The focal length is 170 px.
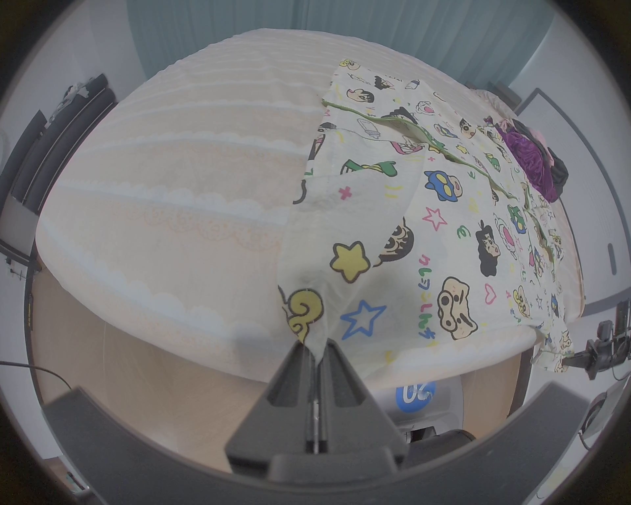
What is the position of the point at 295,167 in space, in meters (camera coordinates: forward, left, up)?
(0.129, 0.015, 0.068)

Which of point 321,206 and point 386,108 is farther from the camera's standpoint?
point 386,108

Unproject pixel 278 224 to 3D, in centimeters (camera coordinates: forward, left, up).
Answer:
(11.1, 2.3, 1.9)

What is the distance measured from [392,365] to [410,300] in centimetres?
4.6

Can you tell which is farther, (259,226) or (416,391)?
(416,391)

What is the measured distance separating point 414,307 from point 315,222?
0.08 m

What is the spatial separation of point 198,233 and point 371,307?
0.12 metres

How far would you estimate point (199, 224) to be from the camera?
10.4 cm

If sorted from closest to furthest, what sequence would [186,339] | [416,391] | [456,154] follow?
[186,339]
[456,154]
[416,391]

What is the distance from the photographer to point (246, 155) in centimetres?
12.8

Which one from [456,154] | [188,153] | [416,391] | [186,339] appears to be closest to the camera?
[186,339]

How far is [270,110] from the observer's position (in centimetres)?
15.5

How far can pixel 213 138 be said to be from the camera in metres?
0.13

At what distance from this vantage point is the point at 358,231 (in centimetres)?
10.2

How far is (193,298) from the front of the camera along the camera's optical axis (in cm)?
9.1

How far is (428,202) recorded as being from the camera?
0.416 ft

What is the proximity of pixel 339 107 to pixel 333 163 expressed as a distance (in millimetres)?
112

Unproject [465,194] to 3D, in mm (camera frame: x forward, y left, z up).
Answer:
(141, -164, 63)

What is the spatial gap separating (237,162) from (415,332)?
184 mm

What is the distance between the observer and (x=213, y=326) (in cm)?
8.9

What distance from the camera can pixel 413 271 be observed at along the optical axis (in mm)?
104

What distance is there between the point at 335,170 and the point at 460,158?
0.585 feet

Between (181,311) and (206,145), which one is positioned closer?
(181,311)
